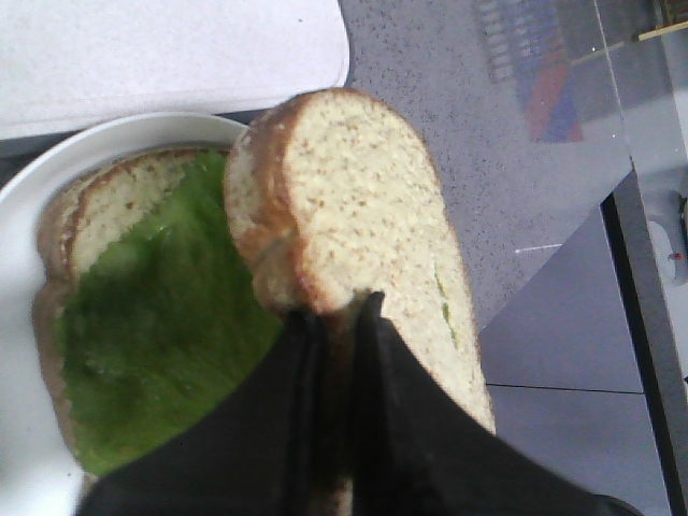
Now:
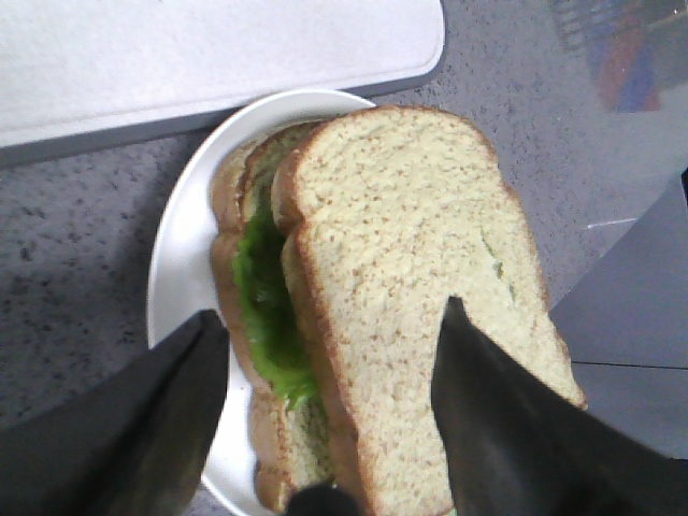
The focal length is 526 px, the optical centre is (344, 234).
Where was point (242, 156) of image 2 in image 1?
[77, 189]
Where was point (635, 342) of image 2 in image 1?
[562, 368]
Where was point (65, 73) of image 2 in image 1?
out of view
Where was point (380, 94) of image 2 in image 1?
hidden
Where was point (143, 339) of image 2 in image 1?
out of view
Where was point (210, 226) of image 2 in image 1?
[34, 272]
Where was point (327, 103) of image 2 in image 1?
[198, 130]
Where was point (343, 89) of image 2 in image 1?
[222, 114]
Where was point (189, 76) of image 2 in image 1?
[16, 94]
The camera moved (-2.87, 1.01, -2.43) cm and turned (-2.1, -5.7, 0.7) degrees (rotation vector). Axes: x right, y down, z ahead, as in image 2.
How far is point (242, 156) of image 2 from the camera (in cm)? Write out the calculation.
In image 1: (77, 189)
Lens distortion: small
Corrected for the turn = (77, 189) rotated by (2.1, 5.7, -0.7) degrees = (138, 175)
Disparity in x = 138 - 242 = -104 px
Pixels from centre = 138 - 344 = -206 px
Depth = (focal length · move right - pixels from centre · move ahead) / disparity = (526 · (-2.87) - (-206) · (-2.43)) / (-104) = (-1509.62 - 500.58) / (-104) = -2010.2 / (-104) = 19.3 cm
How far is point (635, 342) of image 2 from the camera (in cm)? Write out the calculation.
In image 1: (562, 368)
Lens distortion: small
Corrected for the turn = (562, 368) rotated by (2.1, 5.7, -0.7) degrees = (626, 350)
Disparity in x = 626 - 635 = -9 px, too small to triangulate
Depth ≈ 96.0 cm
